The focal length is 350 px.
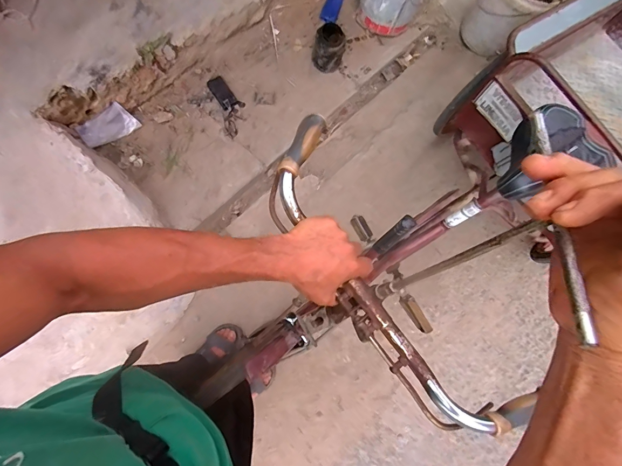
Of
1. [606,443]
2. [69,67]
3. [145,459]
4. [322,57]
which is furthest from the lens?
[322,57]

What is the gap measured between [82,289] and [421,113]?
1662mm

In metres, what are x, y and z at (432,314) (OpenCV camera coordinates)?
(0.496, 0.334, 1.420)

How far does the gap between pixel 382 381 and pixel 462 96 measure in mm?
1090

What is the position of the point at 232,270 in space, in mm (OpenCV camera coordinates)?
(-88, 42, 391)

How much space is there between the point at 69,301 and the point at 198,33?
63.33 inches

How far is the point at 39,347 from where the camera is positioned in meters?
1.240

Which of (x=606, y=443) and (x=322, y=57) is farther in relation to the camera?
(x=322, y=57)

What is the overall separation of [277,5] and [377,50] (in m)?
0.563

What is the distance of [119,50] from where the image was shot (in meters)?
1.432

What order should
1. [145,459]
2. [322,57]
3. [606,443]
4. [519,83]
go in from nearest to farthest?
[606,443], [145,459], [519,83], [322,57]

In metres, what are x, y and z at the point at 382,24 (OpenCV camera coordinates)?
(0.358, -1.038, 1.738)

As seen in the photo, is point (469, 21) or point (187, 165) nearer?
point (187, 165)

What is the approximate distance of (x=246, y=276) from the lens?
40.3 centimetres

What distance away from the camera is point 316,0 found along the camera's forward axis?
6.181 feet

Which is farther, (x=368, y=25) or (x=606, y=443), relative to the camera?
(x=368, y=25)

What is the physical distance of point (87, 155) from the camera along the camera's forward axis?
1.361 metres

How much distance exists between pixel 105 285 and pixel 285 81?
5.099 ft

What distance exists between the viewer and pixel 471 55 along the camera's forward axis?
1784 mm

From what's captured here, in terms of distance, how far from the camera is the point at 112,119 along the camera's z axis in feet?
4.979

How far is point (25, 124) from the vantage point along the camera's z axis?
1.289 meters

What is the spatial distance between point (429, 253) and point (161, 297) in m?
1.363

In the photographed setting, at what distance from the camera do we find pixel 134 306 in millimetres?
371
